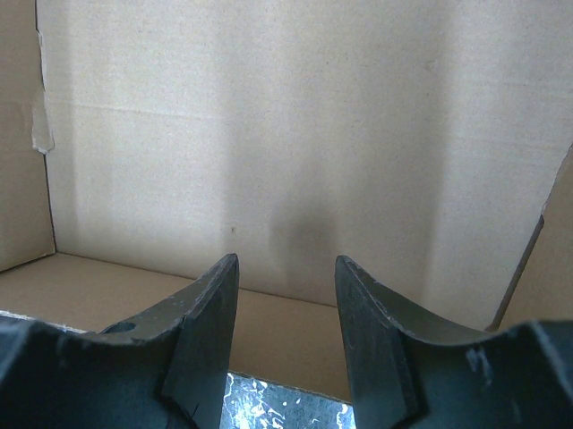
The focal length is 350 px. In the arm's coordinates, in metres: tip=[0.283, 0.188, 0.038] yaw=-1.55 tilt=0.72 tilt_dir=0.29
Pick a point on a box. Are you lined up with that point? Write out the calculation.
Box: pixel (392, 134)
Spot straight below the gripper: (298, 248)
Error right in the image ≈ 0.043 m
Error up in the image ≈ 0.054 m
Image right, in the arm's axes = (cos(yaw), sin(yaw)) = (cos(-1.55), sin(-1.55)) = (0.021, -1.000)
Image up, in the arm's axes = (-sin(yaw), cos(yaw)) = (1.000, 0.021)
Move = error right * image right + error up * image up = 0.043 * (0.021, -1.000) + 0.054 * (1.000, 0.021) = (0.055, -0.042) m
Target = tip + move = (0.283, 0.188) + (0.055, -0.042) = (0.338, 0.146) m
Distance to move = sqrt(0.055^2 + (-0.042)^2) = 0.069 m
Lined up (within 0.02 m)? 0.069 >= 0.02, so no
